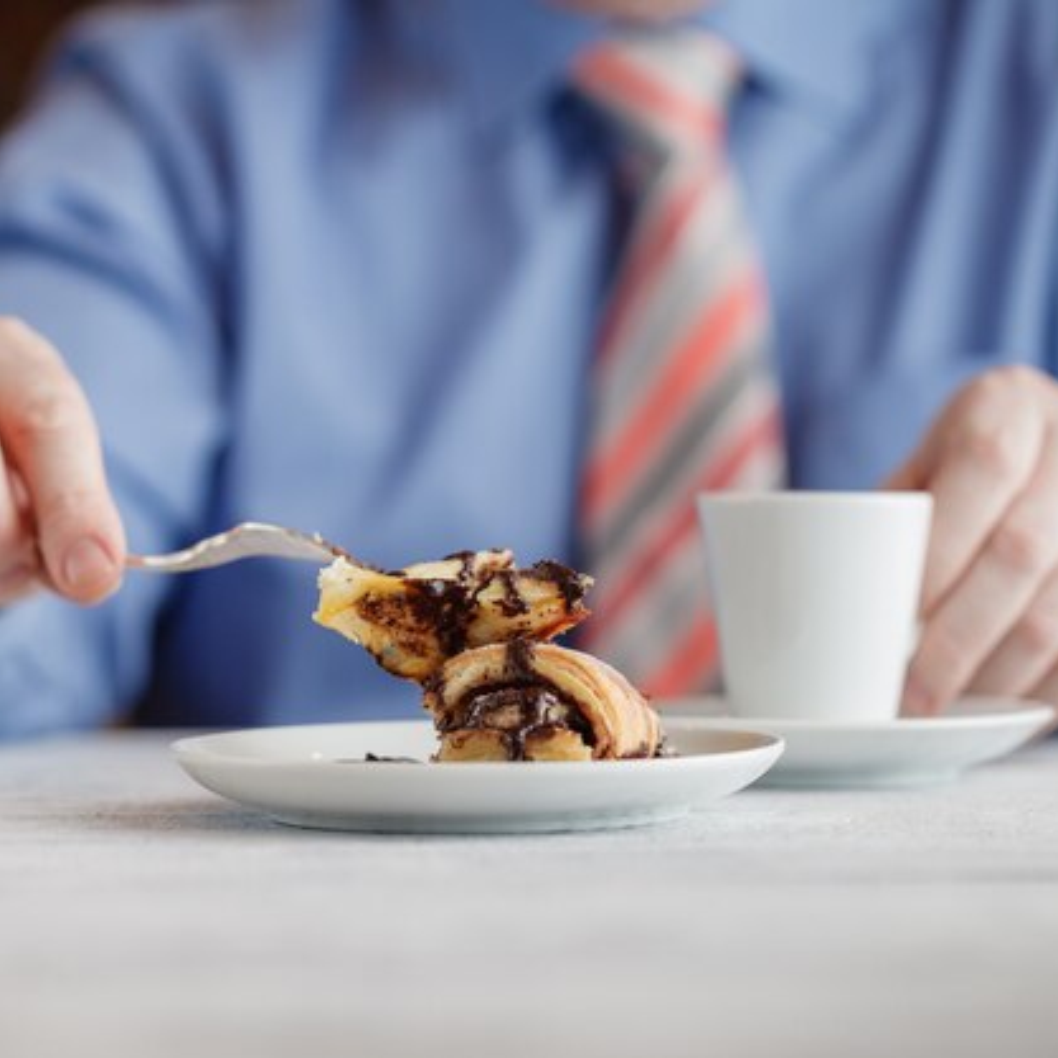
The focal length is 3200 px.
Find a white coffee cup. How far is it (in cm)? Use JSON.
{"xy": [815, 600], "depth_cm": 96.3}
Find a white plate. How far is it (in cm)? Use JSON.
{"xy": [465, 792], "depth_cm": 75.6}
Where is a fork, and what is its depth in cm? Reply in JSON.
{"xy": [239, 549], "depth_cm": 94.5}
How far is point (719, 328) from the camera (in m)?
1.36
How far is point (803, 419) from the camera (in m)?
1.43
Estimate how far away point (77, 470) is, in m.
0.95
